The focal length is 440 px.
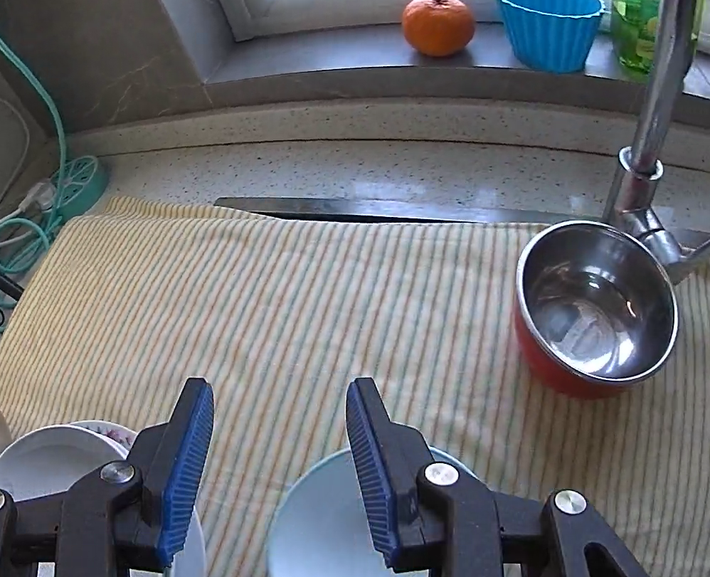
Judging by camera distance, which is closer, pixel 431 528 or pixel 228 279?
pixel 431 528

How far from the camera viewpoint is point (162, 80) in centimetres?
46.3

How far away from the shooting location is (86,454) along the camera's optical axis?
0.24 meters

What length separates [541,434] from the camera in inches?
9.70

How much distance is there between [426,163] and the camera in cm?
44.1

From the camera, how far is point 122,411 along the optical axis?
0.990 feet

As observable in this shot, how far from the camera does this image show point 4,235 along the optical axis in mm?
447

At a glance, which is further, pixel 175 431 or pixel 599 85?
pixel 599 85

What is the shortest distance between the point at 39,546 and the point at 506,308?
0.969ft

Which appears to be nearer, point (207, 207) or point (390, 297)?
point (390, 297)

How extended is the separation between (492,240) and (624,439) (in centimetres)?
17.9

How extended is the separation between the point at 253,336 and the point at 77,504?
0.26 meters

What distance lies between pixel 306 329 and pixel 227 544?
0.16m

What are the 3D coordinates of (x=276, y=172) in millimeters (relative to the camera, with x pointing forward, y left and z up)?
(474, 86, 130)

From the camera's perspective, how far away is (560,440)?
24.2cm

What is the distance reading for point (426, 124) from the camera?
43.9cm

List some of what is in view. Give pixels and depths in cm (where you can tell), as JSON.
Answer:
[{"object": "chrome tap", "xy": [667, 18]}, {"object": "red steel-lined bowl", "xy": [592, 311], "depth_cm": 27.0}]

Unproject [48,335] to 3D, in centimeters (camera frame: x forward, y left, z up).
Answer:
(35.8, 30.0, -5.0)
